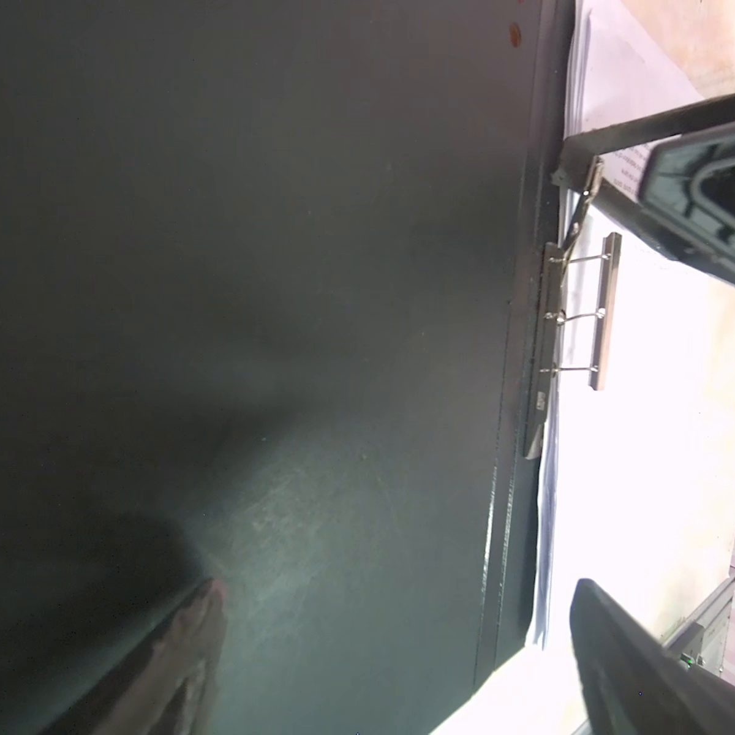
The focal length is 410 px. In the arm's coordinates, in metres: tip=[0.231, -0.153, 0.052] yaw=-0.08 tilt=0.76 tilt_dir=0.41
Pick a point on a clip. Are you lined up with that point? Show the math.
Clip: at (578, 319)
Going straight down, the gripper lands at: (304, 531)
Offset right in the image ≈ 0.138 m
Offset up in the image ≈ 0.058 m
Image right, in the arm's axes = (cos(yaw), sin(yaw)) = (cos(-0.08), sin(-0.08)) = (0.997, -0.080)
Image up, in the arm's axes = (-sin(yaw), cos(yaw)) = (0.080, 0.997)
Move = offset right × image right + offset up × image up = 0.138 × (0.997, -0.080) + 0.058 × (0.080, 0.997) = (0.142, 0.047) m
New position = tip + move = (0.231, -0.153) + (0.142, 0.047) = (0.373, -0.106) m
Distance to move = √(0.142² + 0.047²) = 0.150 m
Lined up (within 0.02 m)? 0.150 ≥ 0.02, so no
